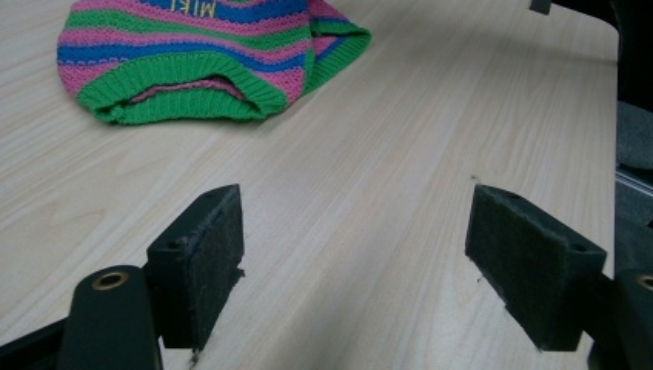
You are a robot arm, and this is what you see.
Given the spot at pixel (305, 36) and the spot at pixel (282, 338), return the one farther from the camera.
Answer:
the spot at pixel (305, 36)
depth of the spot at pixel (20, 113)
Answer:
19.3 cm
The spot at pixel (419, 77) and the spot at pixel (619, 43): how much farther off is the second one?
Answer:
7.2 cm
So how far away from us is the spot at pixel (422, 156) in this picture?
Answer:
20.9 cm
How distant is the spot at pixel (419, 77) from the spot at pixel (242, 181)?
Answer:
16.2 cm
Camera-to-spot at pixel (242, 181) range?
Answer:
18.3 cm
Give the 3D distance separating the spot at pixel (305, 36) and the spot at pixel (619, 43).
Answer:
32.2 cm
